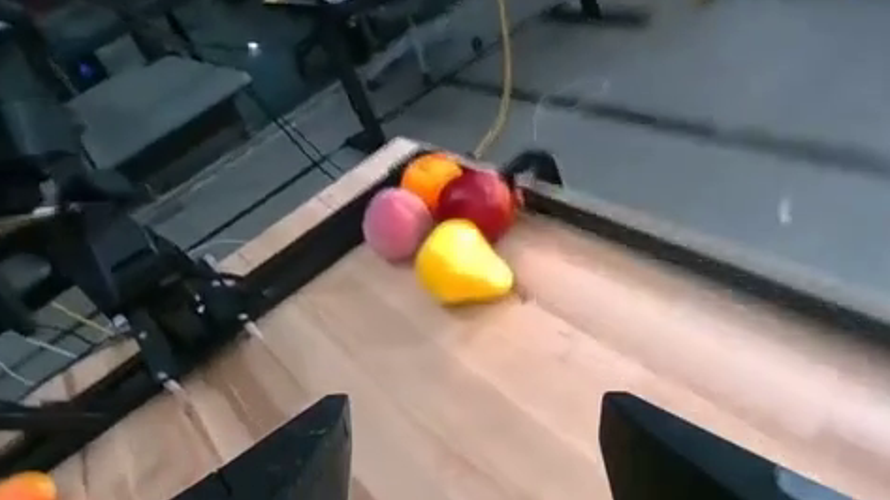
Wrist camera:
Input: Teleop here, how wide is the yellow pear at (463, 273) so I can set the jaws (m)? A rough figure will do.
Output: 0.07 m.
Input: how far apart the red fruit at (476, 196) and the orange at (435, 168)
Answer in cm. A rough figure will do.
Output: 10 cm.
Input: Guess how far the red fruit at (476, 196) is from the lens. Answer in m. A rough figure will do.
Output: 0.63 m.
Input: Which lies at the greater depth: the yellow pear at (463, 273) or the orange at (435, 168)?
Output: The orange.
